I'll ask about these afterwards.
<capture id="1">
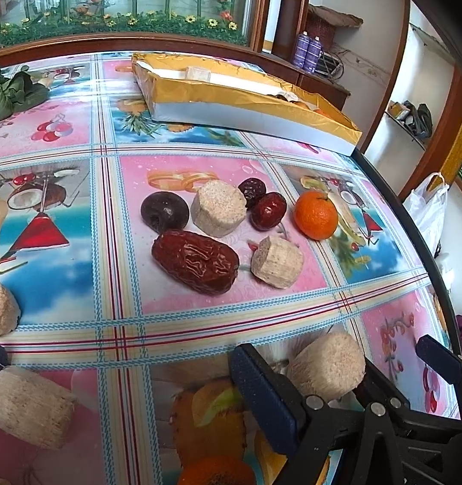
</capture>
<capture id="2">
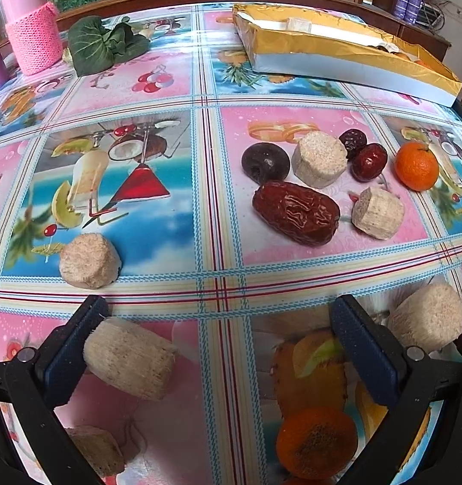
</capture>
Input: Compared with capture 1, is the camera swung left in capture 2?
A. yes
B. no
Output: A. yes
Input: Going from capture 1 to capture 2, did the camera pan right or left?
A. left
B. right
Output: A. left
